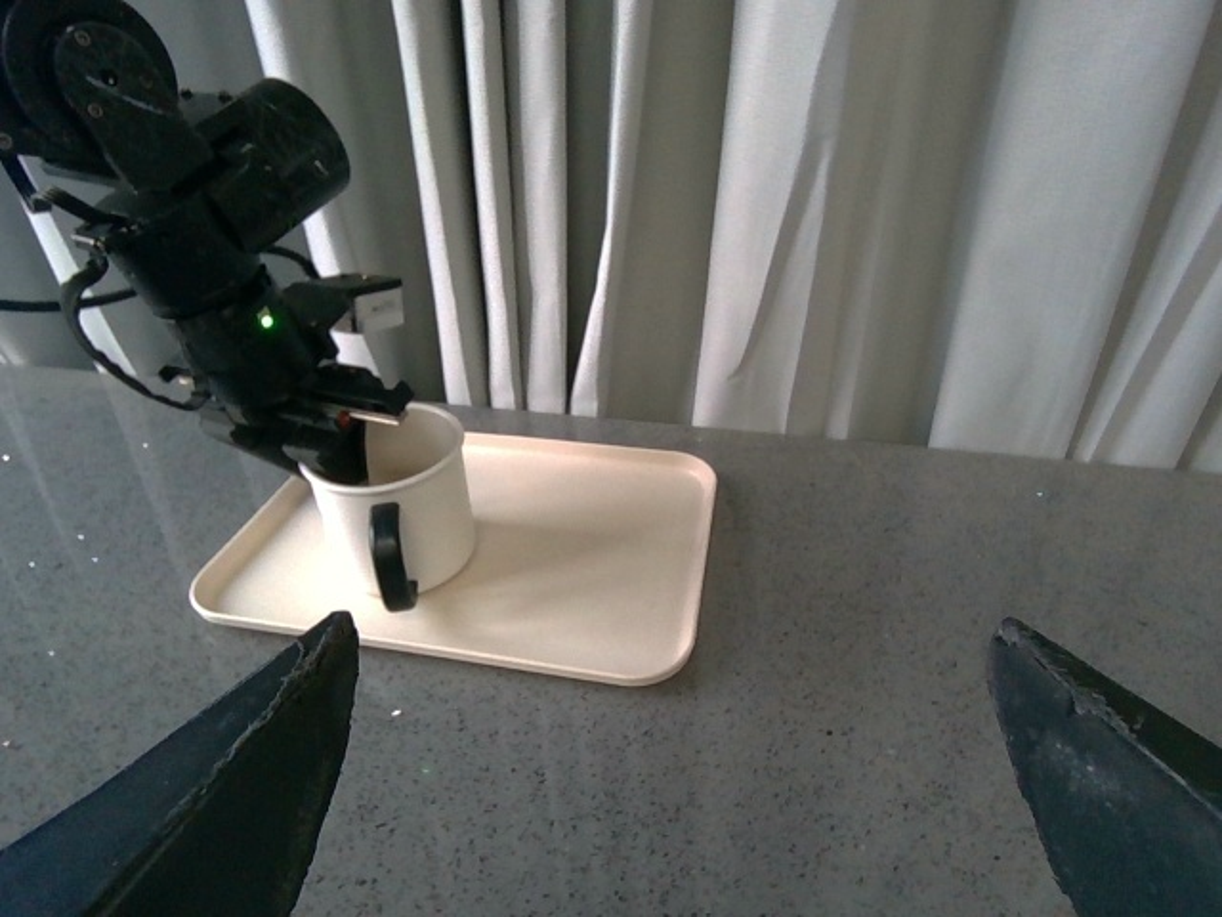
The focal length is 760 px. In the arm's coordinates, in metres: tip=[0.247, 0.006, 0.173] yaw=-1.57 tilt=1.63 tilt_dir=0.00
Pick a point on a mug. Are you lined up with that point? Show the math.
Mug: at (401, 530)
Where the gripper would land if lowered straight down: below the image
Offset right in the image ≈ -0.128 m
Offset up in the image ≈ 0.280 m
Image right, in the arm's axes = (cos(yaw), sin(yaw)) = (cos(-1.57), sin(-1.57)) = (0.001, -1.000)
Image up, in the arm's axes = (-sin(yaw), cos(yaw)) = (1.000, 0.001)
Move = offset right · image right + offset up · image up = -0.128 · (0.001, -1.000) + 0.280 · (1.000, 0.001) = (0.280, 0.128) m
Goal = tip + move = (0.247, 0.006) + (0.280, 0.128) = (0.527, 0.134) m
Distance to move = √(0.280² + 0.128²) = 0.308 m
Lined up (within 0.02 m)? 0.308 ≥ 0.02, so no
